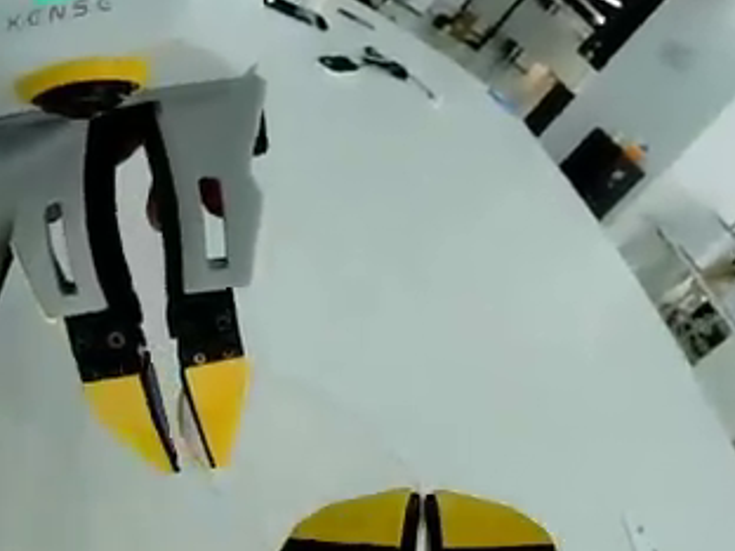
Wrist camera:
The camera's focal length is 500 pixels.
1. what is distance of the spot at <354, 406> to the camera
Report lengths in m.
Roughly 0.362 m from the viewpoint.
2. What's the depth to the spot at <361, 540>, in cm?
Depth: 8.8 cm.
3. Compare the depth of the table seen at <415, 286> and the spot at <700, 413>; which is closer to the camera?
Going with the table seen at <415, 286>.
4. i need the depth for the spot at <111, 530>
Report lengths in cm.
Maybe 20.2 cm.
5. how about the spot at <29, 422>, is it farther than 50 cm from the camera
No
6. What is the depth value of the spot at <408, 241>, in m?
Roughly 0.579 m.
